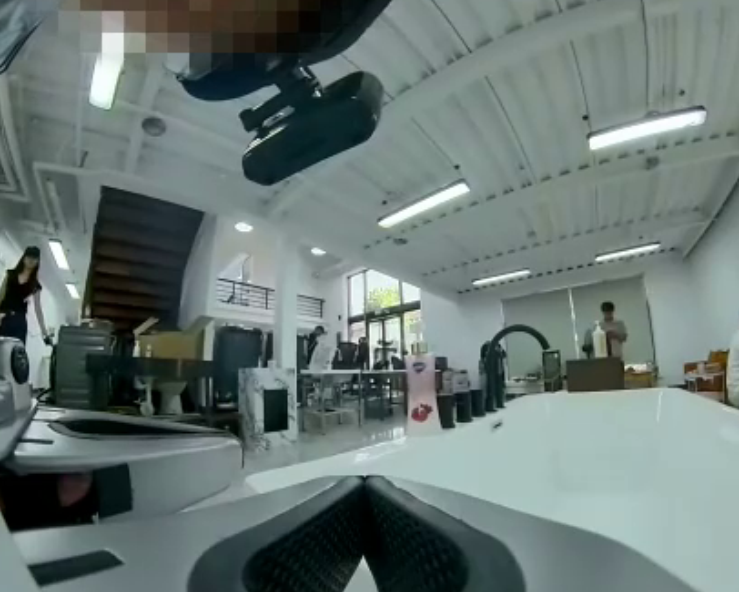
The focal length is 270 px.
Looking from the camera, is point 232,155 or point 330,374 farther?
point 330,374

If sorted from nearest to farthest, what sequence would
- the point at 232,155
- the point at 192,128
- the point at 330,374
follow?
the point at 192,128 < the point at 232,155 < the point at 330,374

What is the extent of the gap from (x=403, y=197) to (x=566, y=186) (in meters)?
2.05

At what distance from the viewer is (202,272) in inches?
129.71

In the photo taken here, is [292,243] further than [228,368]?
Yes

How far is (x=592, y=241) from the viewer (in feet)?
13.58

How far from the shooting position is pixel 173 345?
238.1 cm

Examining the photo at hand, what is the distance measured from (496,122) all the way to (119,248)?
465.5 cm

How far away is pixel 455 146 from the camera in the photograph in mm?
2730

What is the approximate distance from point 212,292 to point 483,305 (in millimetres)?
5040

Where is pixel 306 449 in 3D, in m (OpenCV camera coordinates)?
(-0.640, 1.522, 2.452)

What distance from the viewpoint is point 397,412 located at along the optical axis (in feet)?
15.20

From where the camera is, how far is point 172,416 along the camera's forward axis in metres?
2.02

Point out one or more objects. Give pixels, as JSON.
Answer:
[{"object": "bathtub", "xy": [654, 469]}]

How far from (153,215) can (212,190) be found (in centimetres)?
91.8

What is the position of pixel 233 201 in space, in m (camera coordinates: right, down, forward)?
(-1.635, -1.194, 3.165)

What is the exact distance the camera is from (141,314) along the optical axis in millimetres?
3643

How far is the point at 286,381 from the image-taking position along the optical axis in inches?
106.35
